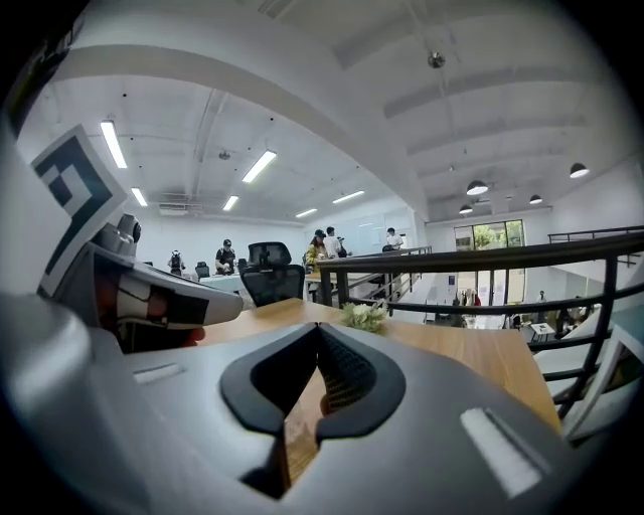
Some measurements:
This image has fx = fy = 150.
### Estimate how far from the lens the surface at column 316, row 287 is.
Roughly 154.3 cm from the viewpoint.

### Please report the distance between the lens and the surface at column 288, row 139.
I'd estimate 295.7 cm.

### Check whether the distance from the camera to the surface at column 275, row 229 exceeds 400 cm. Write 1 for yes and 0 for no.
1

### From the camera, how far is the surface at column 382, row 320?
Roughly 59.8 cm.

